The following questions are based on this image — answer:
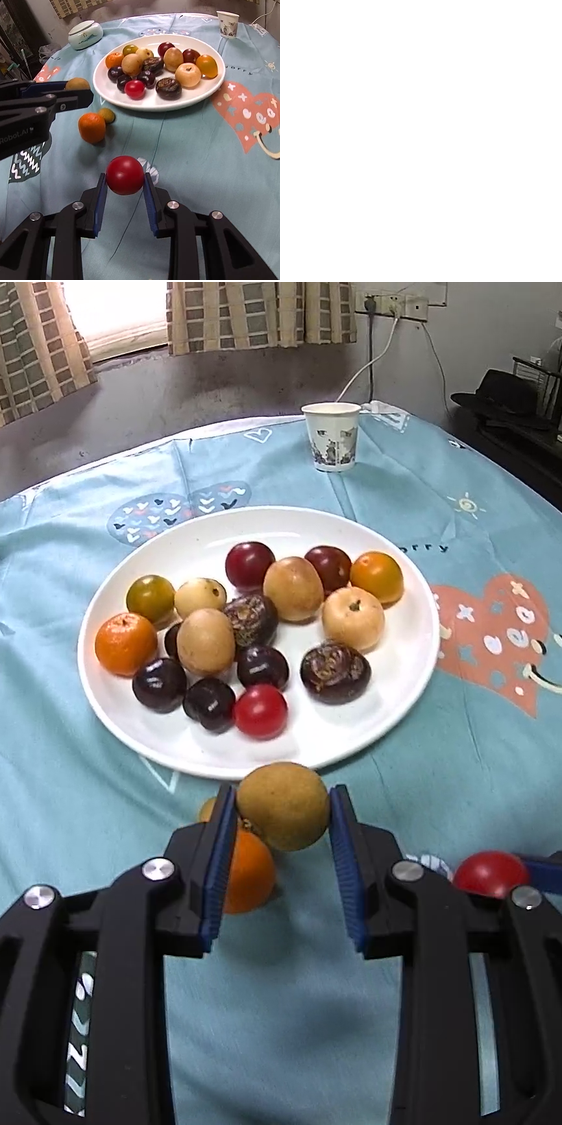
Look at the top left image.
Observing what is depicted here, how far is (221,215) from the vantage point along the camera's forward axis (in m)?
0.065

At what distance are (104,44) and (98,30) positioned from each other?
7.9cm

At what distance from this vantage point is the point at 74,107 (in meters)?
0.109

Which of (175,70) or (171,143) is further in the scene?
(175,70)

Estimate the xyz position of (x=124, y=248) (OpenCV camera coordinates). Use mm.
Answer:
(-15, 130, 141)

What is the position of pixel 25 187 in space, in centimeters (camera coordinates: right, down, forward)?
(-21.5, 9.1, 20.8)

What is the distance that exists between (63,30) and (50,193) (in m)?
1.552

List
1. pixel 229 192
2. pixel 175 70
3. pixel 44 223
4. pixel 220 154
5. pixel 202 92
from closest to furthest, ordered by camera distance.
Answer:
1. pixel 44 223
2. pixel 229 192
3. pixel 220 154
4. pixel 202 92
5. pixel 175 70

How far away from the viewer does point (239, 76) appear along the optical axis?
0.740 feet

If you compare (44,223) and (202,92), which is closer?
(44,223)

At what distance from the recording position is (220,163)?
16.9 cm

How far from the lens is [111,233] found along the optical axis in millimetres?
153

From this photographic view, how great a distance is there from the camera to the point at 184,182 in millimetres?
170

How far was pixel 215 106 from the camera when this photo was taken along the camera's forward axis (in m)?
0.207

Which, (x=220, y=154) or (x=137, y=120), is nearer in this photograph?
(x=220, y=154)

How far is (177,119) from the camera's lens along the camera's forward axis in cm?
21.1

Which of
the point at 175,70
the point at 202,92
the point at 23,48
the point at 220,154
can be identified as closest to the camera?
the point at 220,154

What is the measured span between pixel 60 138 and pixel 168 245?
246 mm

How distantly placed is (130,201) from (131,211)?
1.3cm

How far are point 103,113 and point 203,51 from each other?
24.4 centimetres

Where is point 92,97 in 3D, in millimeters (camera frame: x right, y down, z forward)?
(-43, -40, 129)

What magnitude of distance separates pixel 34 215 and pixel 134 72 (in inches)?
9.65

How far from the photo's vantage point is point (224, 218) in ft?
0.203
